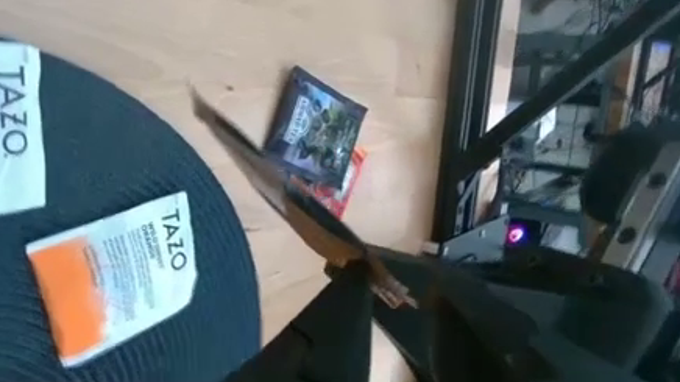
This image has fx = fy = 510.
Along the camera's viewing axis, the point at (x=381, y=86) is 42 cm out.
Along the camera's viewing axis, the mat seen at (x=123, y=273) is 25 cm out.
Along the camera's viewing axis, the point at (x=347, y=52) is 38 cm out.
